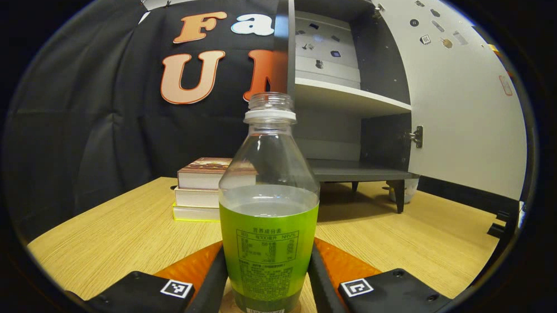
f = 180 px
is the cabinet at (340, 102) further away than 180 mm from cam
yes
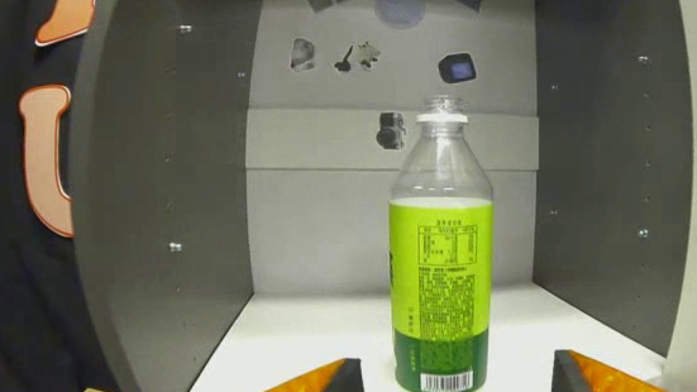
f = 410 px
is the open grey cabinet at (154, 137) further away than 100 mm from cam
yes
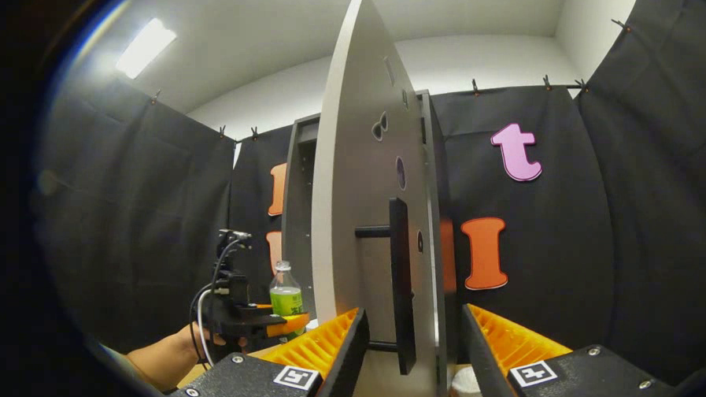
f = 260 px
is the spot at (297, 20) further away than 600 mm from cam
yes
